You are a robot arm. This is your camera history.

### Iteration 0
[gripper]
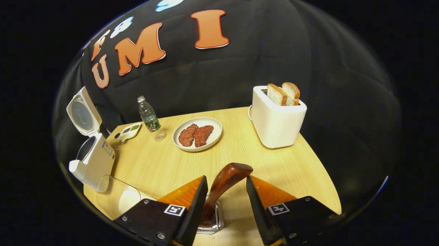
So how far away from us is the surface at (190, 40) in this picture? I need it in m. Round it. Approx. 0.41 m.
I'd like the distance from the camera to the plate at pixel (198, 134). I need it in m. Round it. Approx. 0.45 m.

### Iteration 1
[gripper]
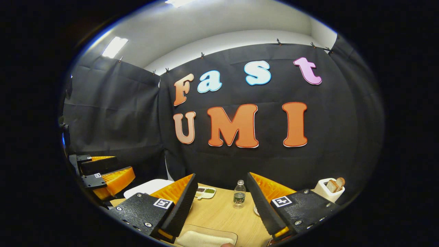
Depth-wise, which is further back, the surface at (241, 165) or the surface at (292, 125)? The surface at (241, 165).
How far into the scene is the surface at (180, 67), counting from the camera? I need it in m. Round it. Approx. 0.96 m.
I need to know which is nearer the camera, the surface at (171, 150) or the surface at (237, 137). The surface at (237, 137).
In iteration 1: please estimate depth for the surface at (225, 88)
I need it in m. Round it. Approx. 0.74 m.
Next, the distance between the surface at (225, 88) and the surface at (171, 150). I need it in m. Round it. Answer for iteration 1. Approx. 0.81 m.
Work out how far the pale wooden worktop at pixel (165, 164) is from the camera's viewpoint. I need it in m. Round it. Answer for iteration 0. Approx. 0.35 m.
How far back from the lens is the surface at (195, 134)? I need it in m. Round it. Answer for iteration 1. Approx. 0.84 m.
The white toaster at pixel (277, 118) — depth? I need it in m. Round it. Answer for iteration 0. Approx. 0.27 m.
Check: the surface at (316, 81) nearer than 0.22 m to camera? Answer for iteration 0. No.
